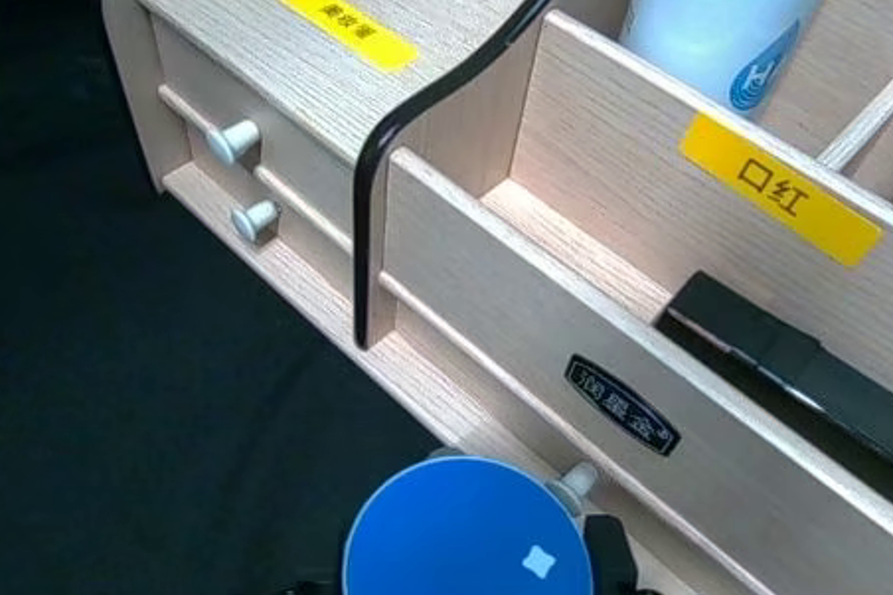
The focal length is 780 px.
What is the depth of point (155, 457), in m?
0.233
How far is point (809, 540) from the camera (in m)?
0.158
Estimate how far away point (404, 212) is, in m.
0.199
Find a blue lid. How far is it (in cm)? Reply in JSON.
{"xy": [465, 558], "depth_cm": 15.1}
